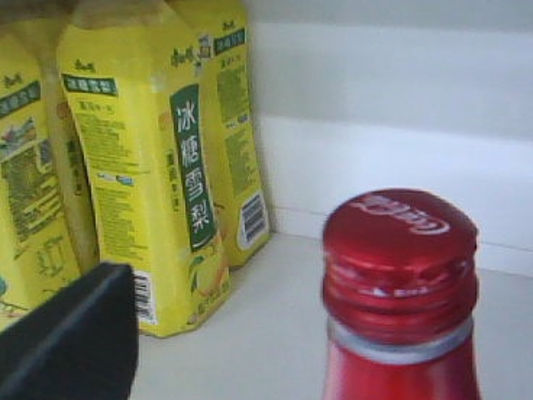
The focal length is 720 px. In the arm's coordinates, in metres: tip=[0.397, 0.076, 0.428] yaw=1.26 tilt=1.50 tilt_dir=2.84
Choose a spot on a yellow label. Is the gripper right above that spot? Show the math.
Yellow label: at (131, 78)
Spot straight below the gripper: (370, 320)
Gap right in the image ≈ -0.111 m
Gap up in the image ≈ 0.223 m
Image right, in the arm's axes = (cos(yaw), sin(yaw)) = (cos(1.26), sin(1.26)) = (0.306, 0.952)
Image up, in the arm's axes = (-sin(yaw), cos(yaw)) = (-0.952, 0.306)
Move = gap right · image right + gap up · image up = -0.111 · (0.306, 0.952) + 0.223 · (-0.952, 0.306) = (-0.246, -0.037) m
Target = tip + move = (0.397, 0.076) + (-0.246, -0.037) = (0.151, 0.039) m
Length of the move = √((-0.246)² + (-0.037)²) = 0.249 m
Lined up (within 0.02 m)? 0.249 ≥ 0.02, so no
